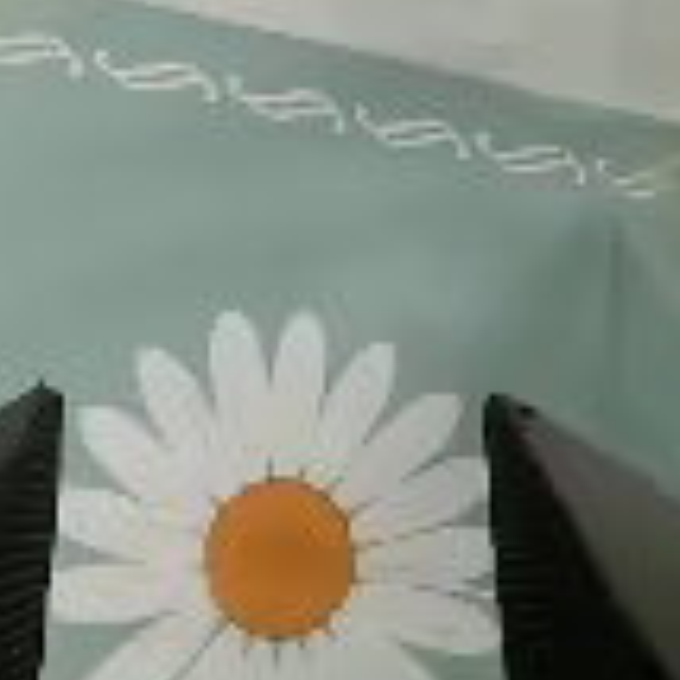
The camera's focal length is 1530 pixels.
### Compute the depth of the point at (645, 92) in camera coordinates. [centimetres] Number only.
42.2

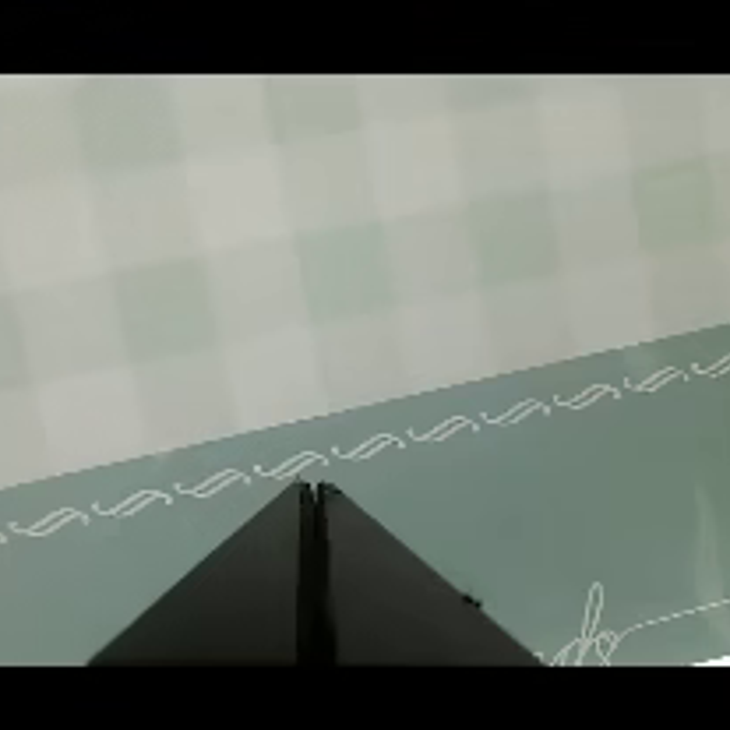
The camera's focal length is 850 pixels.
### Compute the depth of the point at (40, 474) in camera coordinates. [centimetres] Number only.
34.9

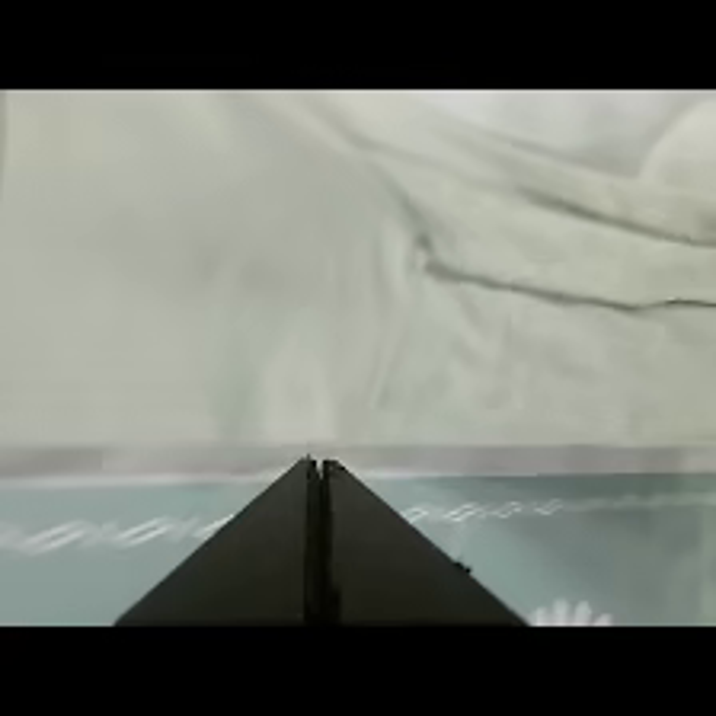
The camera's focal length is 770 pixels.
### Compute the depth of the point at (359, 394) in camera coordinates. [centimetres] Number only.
37.0

